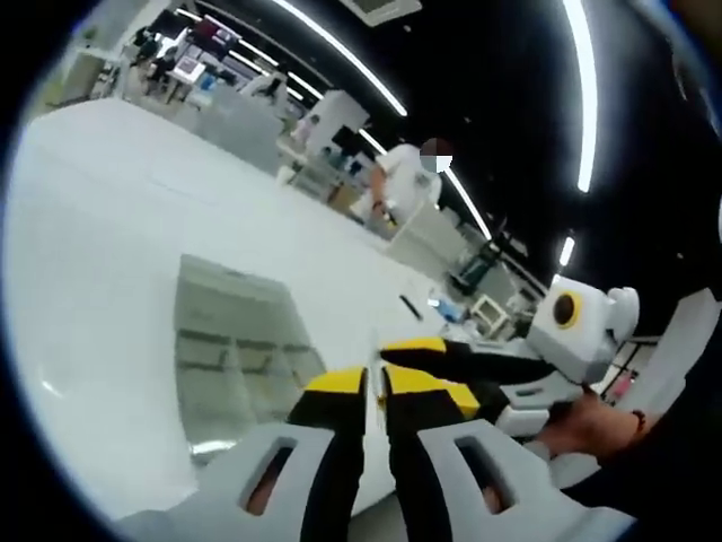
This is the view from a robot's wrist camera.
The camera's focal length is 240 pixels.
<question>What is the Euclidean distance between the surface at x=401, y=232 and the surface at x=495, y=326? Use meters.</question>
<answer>Roughly 0.734 meters in a straight line.</answer>
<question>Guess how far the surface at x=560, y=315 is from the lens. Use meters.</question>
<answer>I'd estimate 0.132 meters.</answer>
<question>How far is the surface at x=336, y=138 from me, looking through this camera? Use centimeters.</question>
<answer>Close to 359.4 centimeters.</answer>
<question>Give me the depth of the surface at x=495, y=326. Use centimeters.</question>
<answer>Estimated at 115.3 centimeters.</answer>
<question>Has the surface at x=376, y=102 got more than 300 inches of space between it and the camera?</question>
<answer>no</answer>
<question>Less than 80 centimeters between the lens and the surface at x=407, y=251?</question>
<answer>no</answer>
